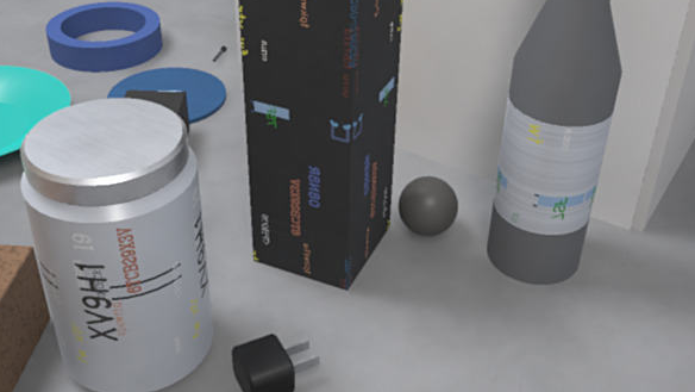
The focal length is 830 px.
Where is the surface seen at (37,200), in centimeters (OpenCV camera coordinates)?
(-14.0, 0.2, 37.7)

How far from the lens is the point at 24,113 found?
0.666 m

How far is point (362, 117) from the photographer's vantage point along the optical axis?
0.452 m

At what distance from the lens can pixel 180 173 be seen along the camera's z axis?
39.3 centimetres

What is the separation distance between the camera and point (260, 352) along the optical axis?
0.437 m

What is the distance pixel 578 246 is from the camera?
511 millimetres

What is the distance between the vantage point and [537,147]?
0.463m

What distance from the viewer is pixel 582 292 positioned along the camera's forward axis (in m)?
0.513

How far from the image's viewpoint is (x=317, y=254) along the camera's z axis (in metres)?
0.503

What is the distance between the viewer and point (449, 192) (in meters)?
0.536
